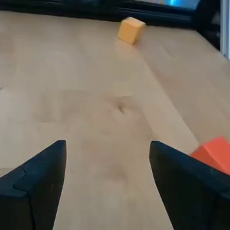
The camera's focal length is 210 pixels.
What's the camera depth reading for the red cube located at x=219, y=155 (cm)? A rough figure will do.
18 cm
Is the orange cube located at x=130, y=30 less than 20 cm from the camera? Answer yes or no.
No
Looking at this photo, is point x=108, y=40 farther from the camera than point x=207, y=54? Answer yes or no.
No
